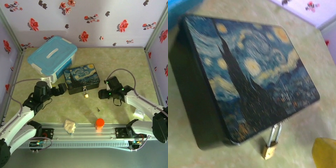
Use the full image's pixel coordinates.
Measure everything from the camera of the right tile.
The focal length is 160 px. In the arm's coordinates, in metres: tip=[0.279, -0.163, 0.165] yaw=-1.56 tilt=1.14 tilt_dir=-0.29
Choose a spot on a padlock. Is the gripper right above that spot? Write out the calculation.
Padlock: at (269, 149)
Going straight down, the gripper lands at: (169, 158)
Gap right in the picture ≈ 0.157 m
Gap up in the picture ≈ 0.024 m
Picture right, in the arm's axes = (cos(yaw), sin(yaw)) = (cos(-1.56), sin(-1.56)) = (0.011, -1.000)
Picture up, in the arm's axes = (-sin(yaw), cos(yaw)) = (1.000, 0.011)
Move = gap right × picture right + gap up × picture up = 0.157 × (0.011, -1.000) + 0.024 × (1.000, 0.011) = (0.026, -0.157) m
New position = tip + move = (0.279, -0.163) + (0.026, -0.157) = (0.305, -0.320) m
Length of the move = √(0.026² + (-0.157)²) = 0.159 m
Lined up (within 0.02 m)? 0.159 ≥ 0.02, so no
